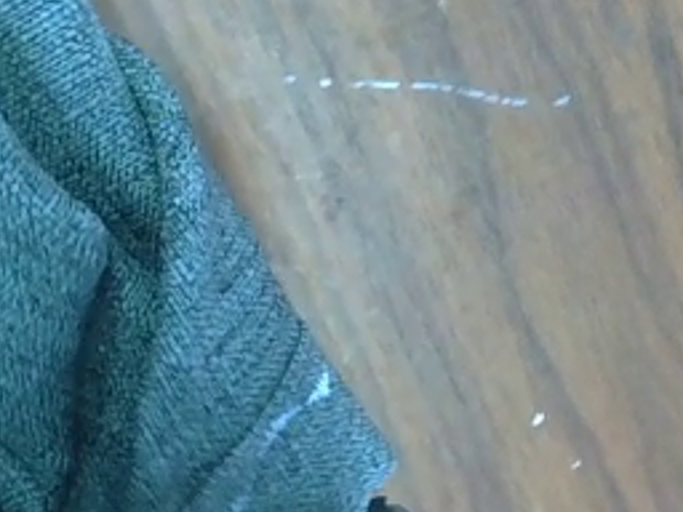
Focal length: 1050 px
Tell me how far into the scene the spot at (641,305) sits, measured from the camera. (Unit: centimetres) -> It's 18 centimetres away.
As seen in the photo, which lies farther from the camera: the spot at (553,161) or the spot at (36,305)? -> I think the spot at (553,161).
I want to know how far the spot at (665,268) is from the camera. (Unit: centimetres) -> Maybe 18 centimetres.
